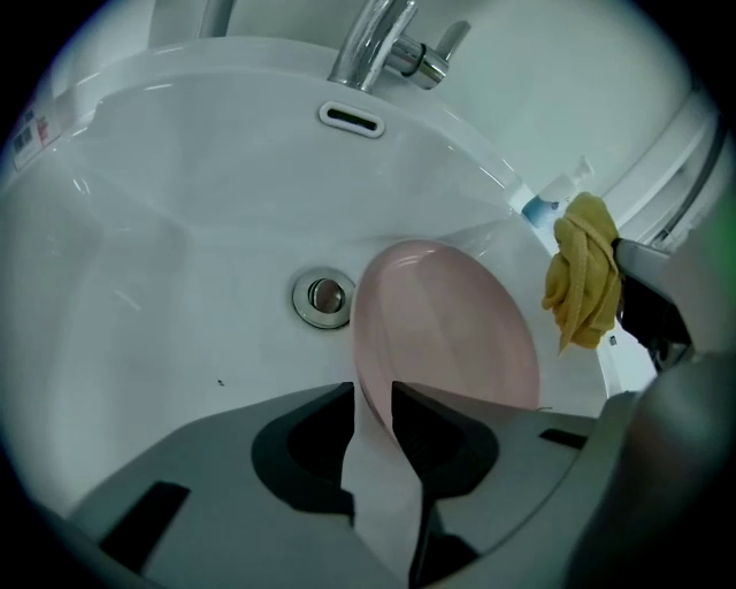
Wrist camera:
Q1. At what distance from the camera does point (x=351, y=196) appear?
Options: 9.0cm | 15.5cm
A1. 15.5cm

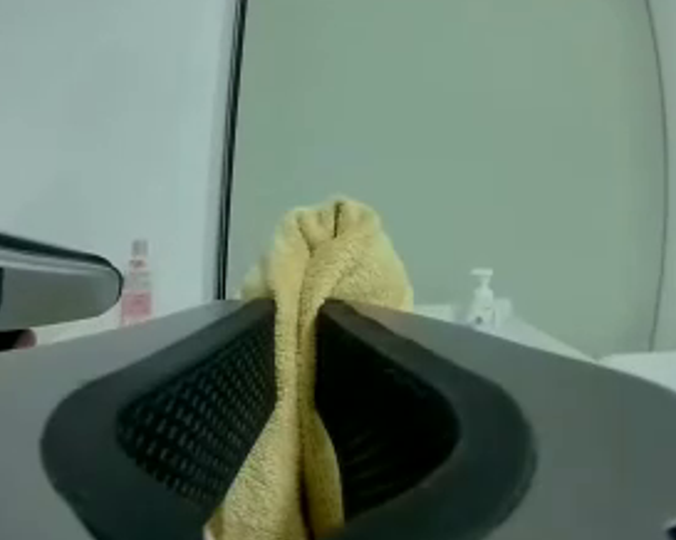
Q2. At what distance from the camera does point (x=518, y=268) appear?
Options: 206.2cm | 115.8cm
A2. 115.8cm

